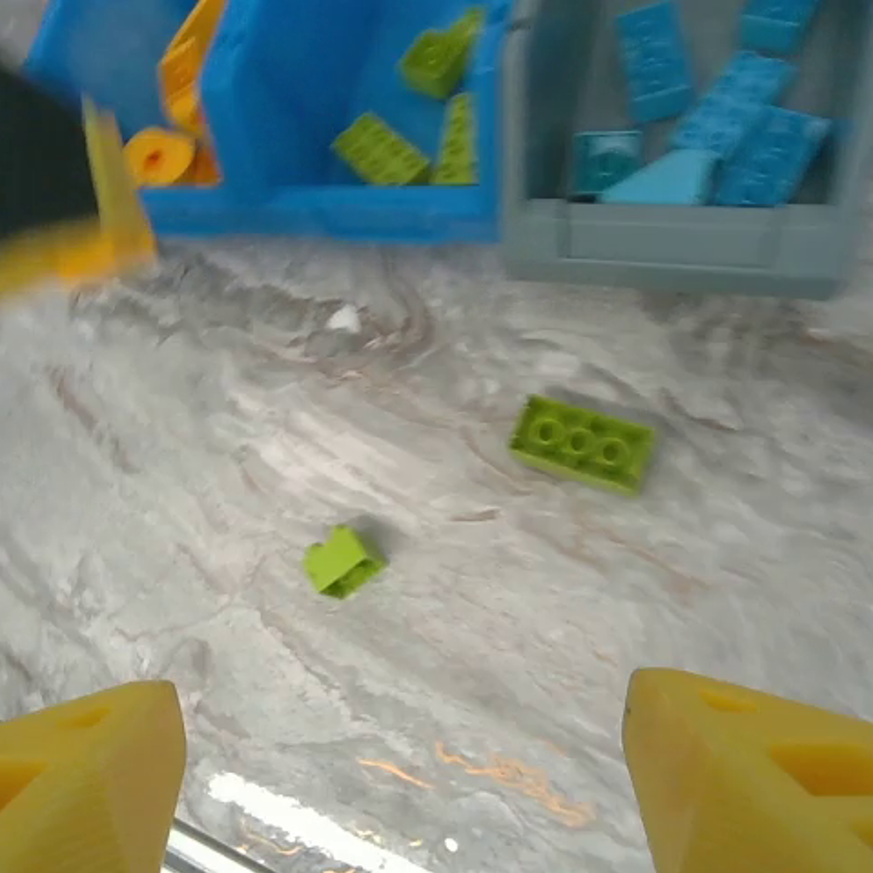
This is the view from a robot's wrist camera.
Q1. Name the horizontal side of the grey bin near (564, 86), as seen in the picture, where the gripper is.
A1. left

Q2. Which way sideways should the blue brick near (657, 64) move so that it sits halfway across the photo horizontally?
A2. left

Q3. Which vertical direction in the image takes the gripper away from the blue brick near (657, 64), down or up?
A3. down

